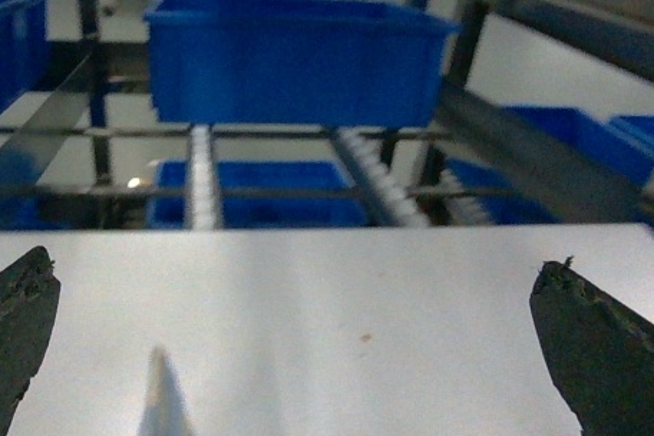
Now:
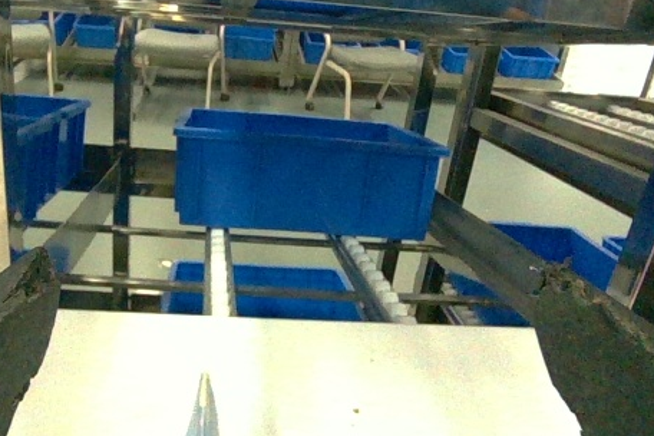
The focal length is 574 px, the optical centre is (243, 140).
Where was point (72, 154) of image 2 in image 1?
[33, 51]
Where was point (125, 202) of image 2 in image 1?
[100, 102]
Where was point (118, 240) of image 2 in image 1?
[98, 143]
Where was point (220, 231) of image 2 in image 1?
[203, 128]
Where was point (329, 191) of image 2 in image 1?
[322, 79]
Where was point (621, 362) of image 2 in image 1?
on the gripper
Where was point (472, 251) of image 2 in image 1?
[481, 138]
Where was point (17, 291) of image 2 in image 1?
on the gripper
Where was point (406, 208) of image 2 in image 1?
[408, 94]
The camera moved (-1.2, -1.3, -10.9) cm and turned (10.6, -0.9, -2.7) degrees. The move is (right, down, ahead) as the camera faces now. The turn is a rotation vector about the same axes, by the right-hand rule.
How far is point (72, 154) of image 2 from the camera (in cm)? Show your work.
Same point in image 1: (33, 51)
Lens distortion: small
Without the rotation = (33, 51) rotated by (-10.6, 0.9, 2.7) degrees = (48, 149)
Disparity in x = 48 - 72 = -24 px
Pixels from centre = 48 - 243 = -195 px
Depth = (focal length * move right - pixels from centre * move ahead) / disparity = (574 * (-1.2) - (-195) * (-10.9)) / (-24) = (-688.8 - 2125.5) / (-24) = -2814.3 / (-24) = 117.3 cm
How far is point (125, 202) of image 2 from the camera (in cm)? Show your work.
Same point in image 1: (100, 102)
Lens distortion: small
Without the rotation = (100, 102) rotated by (-10.6, 0.9, 2.7) degrees = (108, 202)
Disparity in x = 108 - 125 = -17 px
Pixels from centre = 108 - 243 = -135 px
Depth = (focal length * move right - pixels from centre * move ahead) / disparity = (574 * (-1.2) - (-135) * (-10.9)) / (-17) = (-688.8 - 1471.5) / (-17) = -2160.3 / (-17) = 127.1 cm
